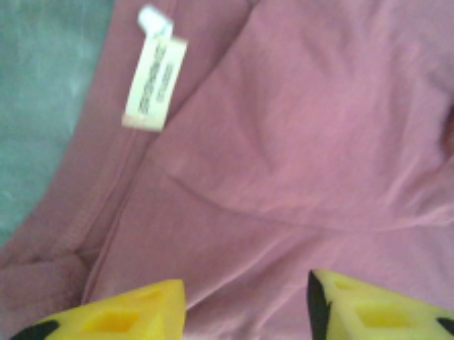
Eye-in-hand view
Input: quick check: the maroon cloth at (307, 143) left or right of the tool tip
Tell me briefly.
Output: Right, judging by the image.
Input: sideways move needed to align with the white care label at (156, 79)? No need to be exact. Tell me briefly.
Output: Close to 0.04 m to the left.
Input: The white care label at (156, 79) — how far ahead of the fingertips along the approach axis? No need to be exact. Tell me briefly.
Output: About 0.07 m along the axis.
